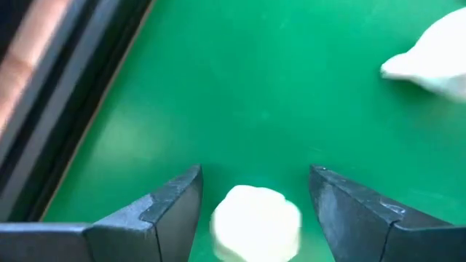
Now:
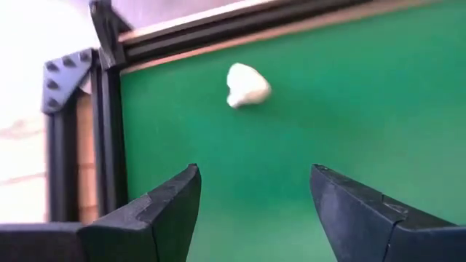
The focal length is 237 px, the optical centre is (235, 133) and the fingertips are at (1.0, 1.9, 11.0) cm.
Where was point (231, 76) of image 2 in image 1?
[433, 29]
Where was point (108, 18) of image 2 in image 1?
out of view
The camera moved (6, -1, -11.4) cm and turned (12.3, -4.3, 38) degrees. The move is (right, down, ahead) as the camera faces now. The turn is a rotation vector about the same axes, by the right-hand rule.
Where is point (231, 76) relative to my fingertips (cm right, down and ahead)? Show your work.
In image 1: (433, 29)
Lens distortion: small
Without the rotation = (433, 29) rotated by (-12.3, 4.3, -38) degrees = (352, -17)
Shift in x = 352 - 231 = 121 px
Pixels from centre = 352 - 235 = 117 px
Depth = (focal length * move right - pixels from centre * move ahead) / shift = (237 * 6 - 117 * (-11.4)) / 121 = (1422 - (-1333.8)) / 121 = 2755.8 / 121 = 22.8 cm
Right of the camera = (x - centre x) * depth / focal length = (231 - 235) * 22.8 / 237 = -0.4 cm
Down from the camera = (y - centre y) * depth / focal length = (76 - 133) * 22.8 / 237 = -5.5 cm
Offset = (right, down, depth) - fingertips = (-0.4, -5.5, 22.8) - (1.0, 1.9, 11.0) = (-1.4, -7.4, 11.8) cm
Between the fingers? no
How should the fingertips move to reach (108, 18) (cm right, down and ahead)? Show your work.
In image 1: out of view, so can't triangulate
Depth by eye: about 25.0 cm
Right of the camera: about -13.5 cm
Down from the camera: about -12.3 cm
Offset = (right, down, depth) - fingertips = (-13.5, -12.3, 25.0) - (1.0, 1.9, 11.0) = (-14.5, -14.2, 14.0) cm
Between the fingers? no
